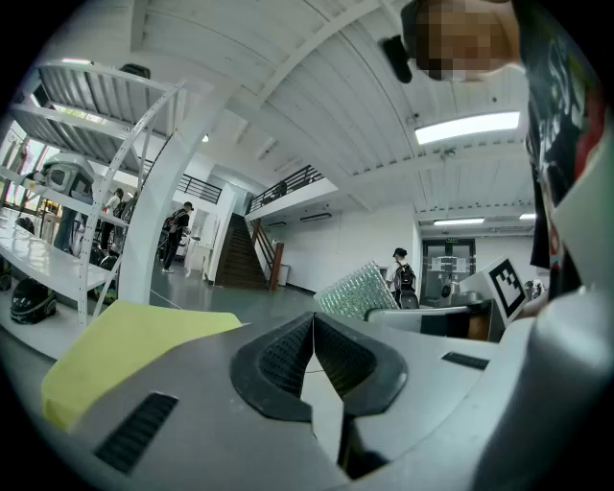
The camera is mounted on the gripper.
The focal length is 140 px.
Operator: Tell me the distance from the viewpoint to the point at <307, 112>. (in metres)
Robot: 1.53 m.
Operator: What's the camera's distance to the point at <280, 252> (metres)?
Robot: 3.96 m.
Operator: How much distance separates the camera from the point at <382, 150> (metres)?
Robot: 1.92 m.
